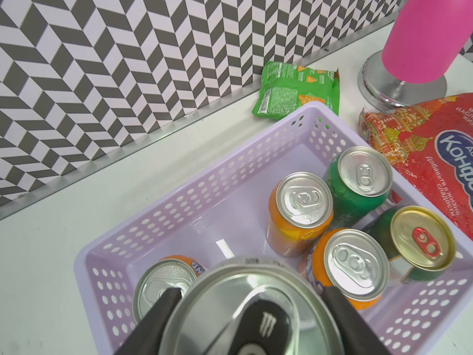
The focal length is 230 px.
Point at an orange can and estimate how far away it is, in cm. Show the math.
Position in the image: (301, 199)
Opposite edges: (269, 212), (332, 216)
Size in the image = √((332 - 269)² + (216 - 212)²) = 63 px
Actual size ≈ 5.9 cm
Depth = focal length × actual size / size in the image = 230 × 5.9 / 63 = 21.5 cm
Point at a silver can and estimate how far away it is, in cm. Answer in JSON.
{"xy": [170, 273], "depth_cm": 20.0}
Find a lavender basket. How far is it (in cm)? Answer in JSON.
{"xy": [205, 222], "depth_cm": 33.7}
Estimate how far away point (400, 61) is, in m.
0.307
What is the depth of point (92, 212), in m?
0.348
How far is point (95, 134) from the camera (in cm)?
36.0
